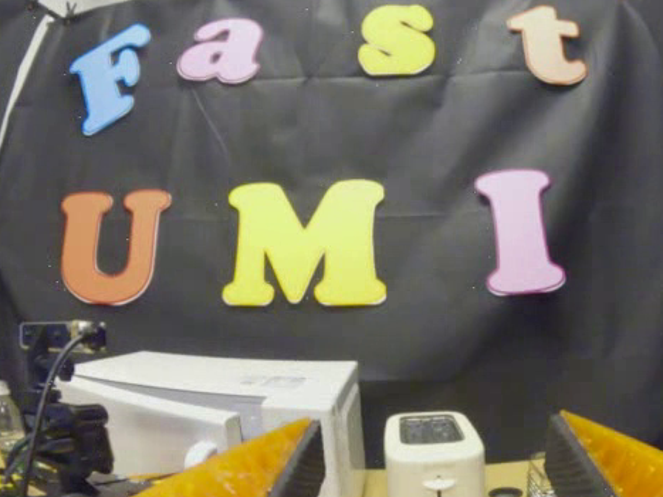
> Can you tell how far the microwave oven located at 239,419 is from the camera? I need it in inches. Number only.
19.6
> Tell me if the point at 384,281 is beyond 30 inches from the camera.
Yes.
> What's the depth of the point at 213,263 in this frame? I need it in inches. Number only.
40.4
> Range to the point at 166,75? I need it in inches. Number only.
44.4
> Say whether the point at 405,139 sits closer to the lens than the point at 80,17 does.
Yes.
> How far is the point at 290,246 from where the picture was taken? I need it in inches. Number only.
39.9
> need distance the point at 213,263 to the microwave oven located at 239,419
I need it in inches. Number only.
22.9
